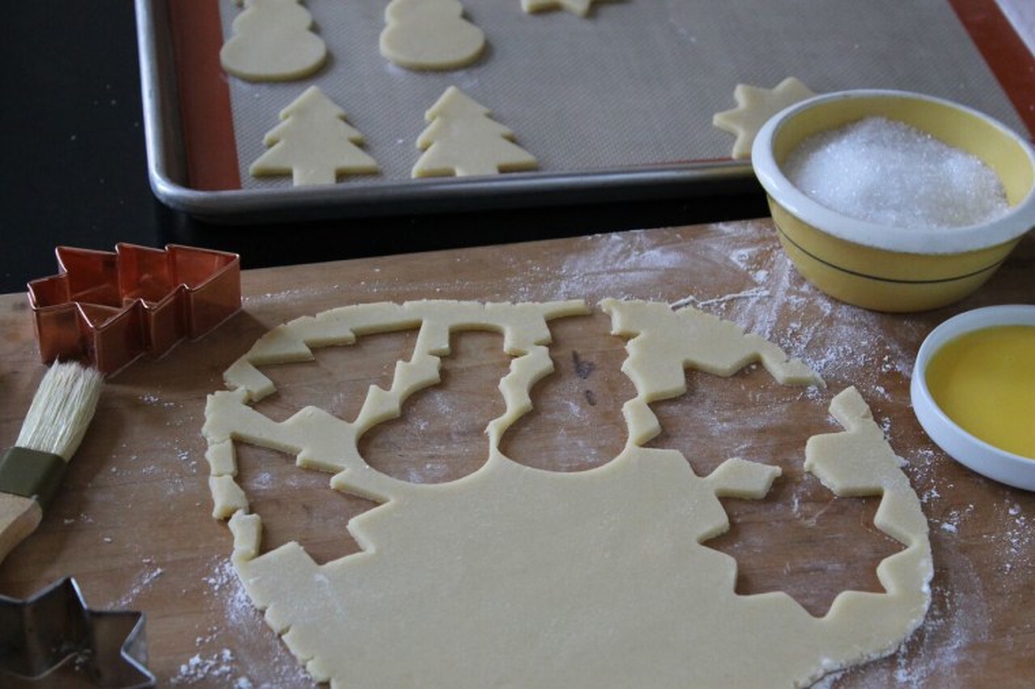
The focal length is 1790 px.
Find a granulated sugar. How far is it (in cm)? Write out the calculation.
Pixel: (895, 177)
Endpoints: (789, 155), (1004, 196)
Size in pixels = √((1004 - 789)² + (196 - 155)²) = 219 px
Physical size ≈ 10.4 cm
Distance from the camera = focal length · physical size / size in pixels = 1790 · 10.4 / 219 = 85.0 cm
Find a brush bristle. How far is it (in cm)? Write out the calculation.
Pixel: (61, 410)
Endpoints: (38, 451), (85, 366)
Size in pixels = √((85 - 38)² + (451 - 366)²) = 97 px
Physical size ≈ 4.1 cm
Distance from the camera = focal length · physical size / size in pixels = 1790 · 4.1 / 97 = 75.7 cm
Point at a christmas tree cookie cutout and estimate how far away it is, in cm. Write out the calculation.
Pixel: (313, 143)
Endpoints: (263, 142), (360, 143)
Size in pixels = √((360 - 263)² + (143 - 142)²) = 97 px
Physical size ≈ 5.1 cm
Distance from the camera = focal length · physical size / size in pixels = 1790 · 5.1 / 97 = 94.1 cm
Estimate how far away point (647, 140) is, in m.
0.966
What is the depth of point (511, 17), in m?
1.050
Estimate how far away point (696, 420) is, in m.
0.798
